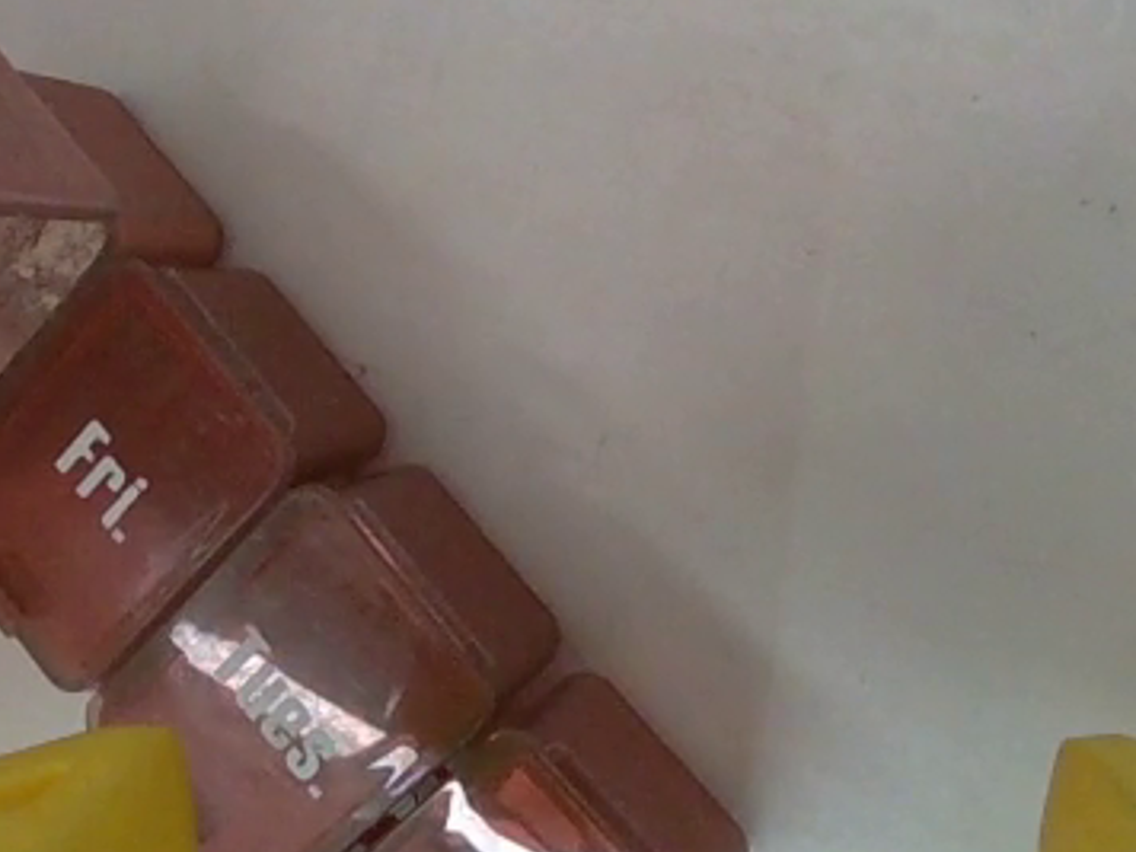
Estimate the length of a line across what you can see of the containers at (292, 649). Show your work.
True size ≈ 2.7 cm
Opposite edges: (219, 566), (411, 784)
Size in pixels = sqrt((411 - 219)^2 + (784 - 566)^2) = 290 px
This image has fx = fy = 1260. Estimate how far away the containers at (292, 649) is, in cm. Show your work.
Depth = focal length * true size / size in pixels = 1260 * 2.7 / 290 = 11.7 cm
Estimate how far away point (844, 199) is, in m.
0.120
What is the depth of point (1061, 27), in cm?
11.3
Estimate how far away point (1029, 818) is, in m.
0.118
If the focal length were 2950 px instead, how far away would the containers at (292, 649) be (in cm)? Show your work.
Depth = focal length * true size / size in pixels = 2950 * 2.7 / 290 = 27.5 cm
